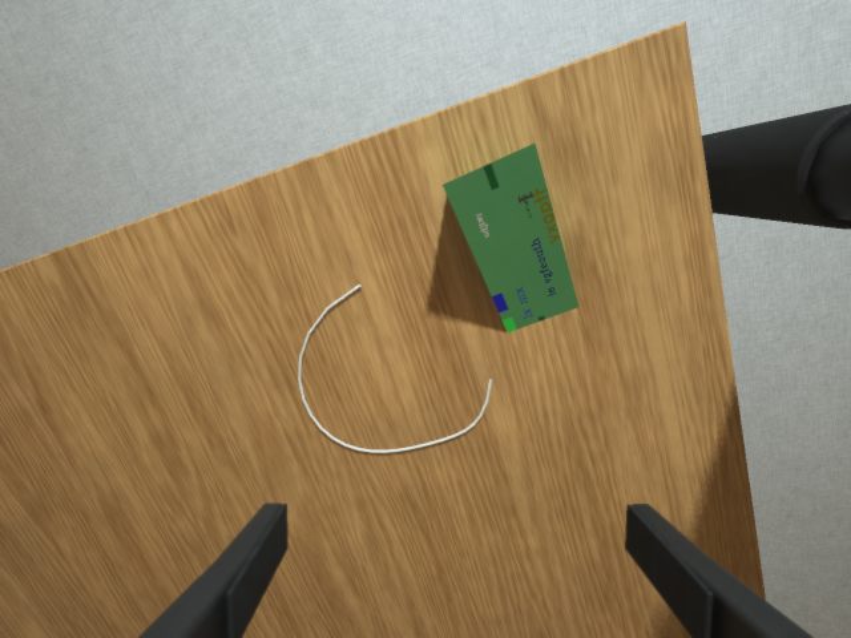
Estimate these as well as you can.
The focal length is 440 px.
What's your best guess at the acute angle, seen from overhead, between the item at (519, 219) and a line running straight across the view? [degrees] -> 67°
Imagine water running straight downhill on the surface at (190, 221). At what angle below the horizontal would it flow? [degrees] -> 0°
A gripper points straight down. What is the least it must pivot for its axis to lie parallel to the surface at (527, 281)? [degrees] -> 64°
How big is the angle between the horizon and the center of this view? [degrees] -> 72°
